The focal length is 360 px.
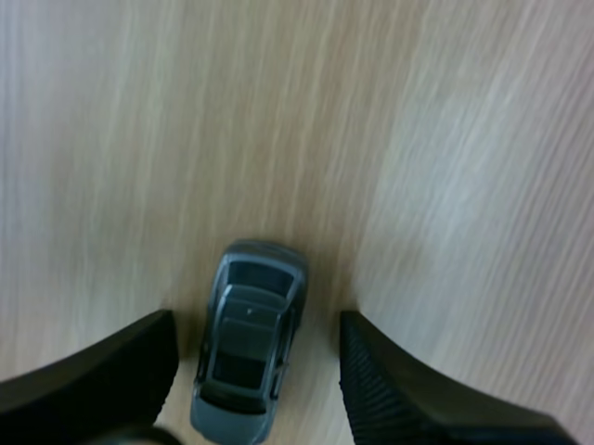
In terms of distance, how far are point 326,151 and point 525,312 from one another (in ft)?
0.25

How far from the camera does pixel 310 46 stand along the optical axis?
0.09 metres

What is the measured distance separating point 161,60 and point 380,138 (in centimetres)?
5.7

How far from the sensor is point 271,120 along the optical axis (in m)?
0.09

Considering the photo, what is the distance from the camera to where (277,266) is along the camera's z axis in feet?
0.31

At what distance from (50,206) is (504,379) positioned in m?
0.14

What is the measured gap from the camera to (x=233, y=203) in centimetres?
9.6

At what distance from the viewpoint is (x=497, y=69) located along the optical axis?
0.283 feet

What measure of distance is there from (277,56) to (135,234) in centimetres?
6.0

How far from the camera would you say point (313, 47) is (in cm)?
8.5

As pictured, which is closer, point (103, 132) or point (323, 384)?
point (103, 132)

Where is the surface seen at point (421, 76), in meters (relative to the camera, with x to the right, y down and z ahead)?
(0.030, -0.036, 0.087)

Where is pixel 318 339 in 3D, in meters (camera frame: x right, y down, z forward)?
(0.006, 0.035, 0.110)

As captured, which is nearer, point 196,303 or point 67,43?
point 67,43

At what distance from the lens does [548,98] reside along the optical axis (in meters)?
0.09

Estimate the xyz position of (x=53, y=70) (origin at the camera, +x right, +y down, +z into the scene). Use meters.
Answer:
(-0.060, -0.038, 0.086)

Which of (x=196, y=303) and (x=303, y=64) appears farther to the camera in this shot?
(x=196, y=303)

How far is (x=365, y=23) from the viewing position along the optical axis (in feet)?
0.28

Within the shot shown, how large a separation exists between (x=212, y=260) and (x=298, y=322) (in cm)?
3.0

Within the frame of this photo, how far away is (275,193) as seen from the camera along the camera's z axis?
0.313ft

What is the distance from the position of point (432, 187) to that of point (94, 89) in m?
0.09
